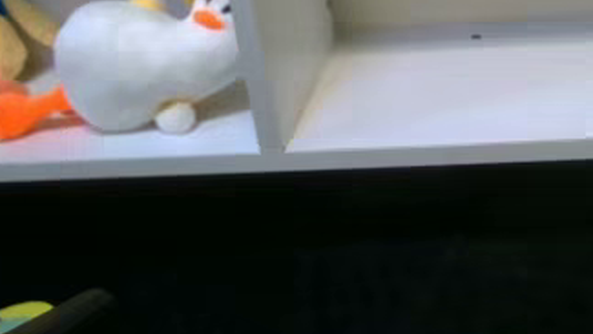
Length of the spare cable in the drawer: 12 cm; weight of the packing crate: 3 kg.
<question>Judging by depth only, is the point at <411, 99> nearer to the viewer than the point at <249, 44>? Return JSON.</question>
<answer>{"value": false}</answer>
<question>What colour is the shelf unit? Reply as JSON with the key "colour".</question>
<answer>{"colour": "white"}</answer>
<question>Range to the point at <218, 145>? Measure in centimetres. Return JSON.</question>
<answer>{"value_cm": 34}</answer>
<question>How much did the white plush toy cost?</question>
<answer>Can't tell from the photo.</answer>
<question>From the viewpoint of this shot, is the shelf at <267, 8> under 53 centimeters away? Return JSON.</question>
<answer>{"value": true}</answer>
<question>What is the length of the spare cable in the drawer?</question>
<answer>12 cm</answer>
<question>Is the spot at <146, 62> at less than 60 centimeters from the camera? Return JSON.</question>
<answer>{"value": true}</answer>
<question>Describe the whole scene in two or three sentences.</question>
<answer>A white shelf unit with a vertical divider holds plush toys in its left compartment, including a white one with an orange feature on its face. The right compartment looks empty apart from a tiny dark spot. Below the shelf it is very dark, with a bit of something yellow and green and a dark finger-like shape at the lower left.</answer>
